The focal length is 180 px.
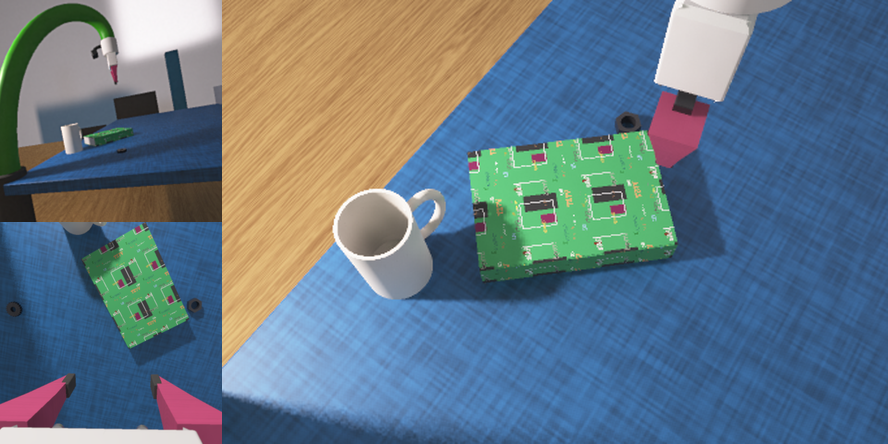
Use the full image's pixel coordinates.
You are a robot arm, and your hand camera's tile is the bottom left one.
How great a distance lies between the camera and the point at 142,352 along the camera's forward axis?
0.391 metres

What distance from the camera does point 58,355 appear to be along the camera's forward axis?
16.16 inches

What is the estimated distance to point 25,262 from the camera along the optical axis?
0.375 meters

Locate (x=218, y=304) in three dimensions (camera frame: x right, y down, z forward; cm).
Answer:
(22.5, -5.8, 35.4)

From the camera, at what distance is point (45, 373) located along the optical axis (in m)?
0.423

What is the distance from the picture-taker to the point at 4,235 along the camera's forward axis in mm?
368

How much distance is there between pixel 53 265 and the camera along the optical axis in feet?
1.215

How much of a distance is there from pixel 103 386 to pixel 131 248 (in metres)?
0.299

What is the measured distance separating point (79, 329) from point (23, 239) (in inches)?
8.25

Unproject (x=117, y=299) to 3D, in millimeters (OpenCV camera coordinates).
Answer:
(14, -64, 338)

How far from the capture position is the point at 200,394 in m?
0.399

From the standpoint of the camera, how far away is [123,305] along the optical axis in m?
0.339
